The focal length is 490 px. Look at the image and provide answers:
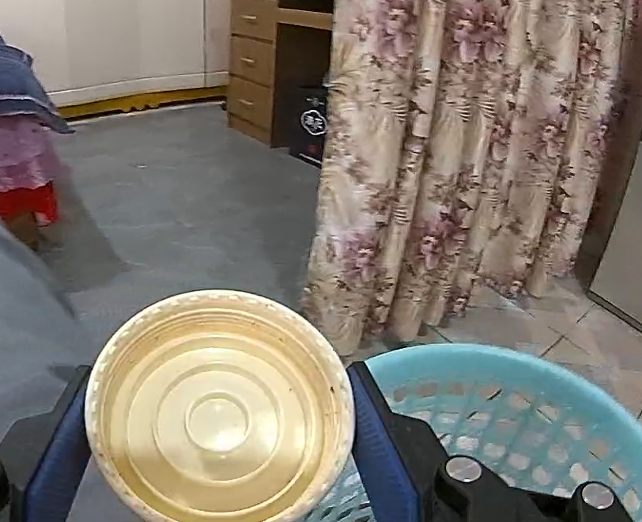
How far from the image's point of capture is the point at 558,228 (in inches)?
43.51

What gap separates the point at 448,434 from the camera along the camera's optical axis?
0.332 meters

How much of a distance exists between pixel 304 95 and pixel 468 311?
1.159 meters

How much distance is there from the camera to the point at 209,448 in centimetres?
10.5

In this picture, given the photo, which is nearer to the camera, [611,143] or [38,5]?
[611,143]

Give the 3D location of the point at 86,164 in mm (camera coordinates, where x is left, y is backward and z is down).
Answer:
(932, -1781, -396)

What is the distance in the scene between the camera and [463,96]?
2.538 ft

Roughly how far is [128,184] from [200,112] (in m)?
1.018

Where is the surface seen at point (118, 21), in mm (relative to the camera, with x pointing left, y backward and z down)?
(1013, -2189, -1272)

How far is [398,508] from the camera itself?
0.246ft

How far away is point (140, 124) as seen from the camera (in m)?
2.259

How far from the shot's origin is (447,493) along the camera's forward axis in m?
0.073

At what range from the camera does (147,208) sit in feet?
4.946

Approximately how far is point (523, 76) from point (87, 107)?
2.231m

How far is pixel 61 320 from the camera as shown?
1.037 feet

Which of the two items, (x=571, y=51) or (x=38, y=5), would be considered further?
(x=38, y=5)

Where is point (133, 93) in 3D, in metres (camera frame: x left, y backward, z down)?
(1.002, -2.430, -0.928)

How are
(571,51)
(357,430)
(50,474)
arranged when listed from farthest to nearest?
(571,51)
(357,430)
(50,474)

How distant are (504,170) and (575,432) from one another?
739mm

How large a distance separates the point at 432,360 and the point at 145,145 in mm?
2003

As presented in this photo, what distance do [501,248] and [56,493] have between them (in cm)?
115.0

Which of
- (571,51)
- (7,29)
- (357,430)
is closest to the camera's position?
(357,430)
